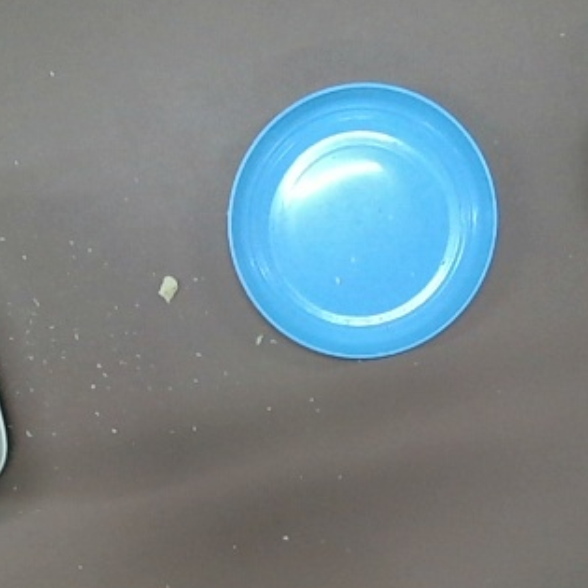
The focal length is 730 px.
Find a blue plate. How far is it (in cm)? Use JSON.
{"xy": [361, 219], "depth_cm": 54.8}
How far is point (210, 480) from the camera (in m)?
0.598
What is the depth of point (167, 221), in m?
0.557
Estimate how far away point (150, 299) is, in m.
0.568
